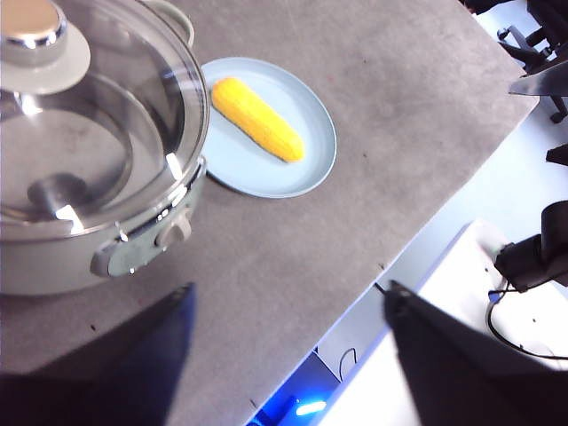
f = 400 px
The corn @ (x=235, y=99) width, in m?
It's about 0.042 m across.

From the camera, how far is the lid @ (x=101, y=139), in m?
Depth: 0.365 m.

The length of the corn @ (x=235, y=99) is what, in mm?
Maybe 133 mm.

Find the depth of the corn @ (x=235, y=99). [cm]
47.1 cm, roughly.

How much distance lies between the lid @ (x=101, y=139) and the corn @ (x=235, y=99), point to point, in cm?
That's roughly 16.4 cm.

